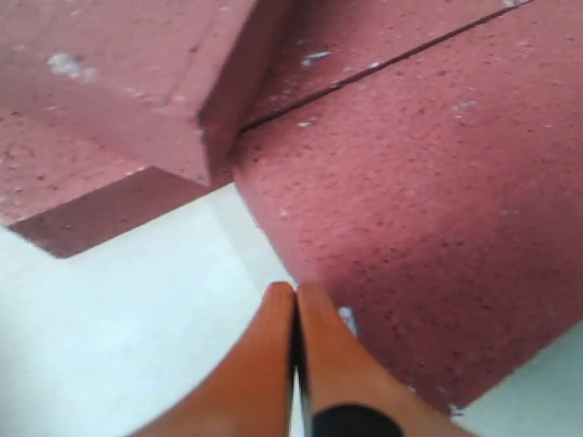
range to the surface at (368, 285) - 5.8 in.
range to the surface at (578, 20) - 8.5 in.
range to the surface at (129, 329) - 7.3 in.
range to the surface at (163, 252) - 7.8 in.
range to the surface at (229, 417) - 2.4 in.
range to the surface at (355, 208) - 6.3 in.
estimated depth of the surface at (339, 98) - 7.2 in.
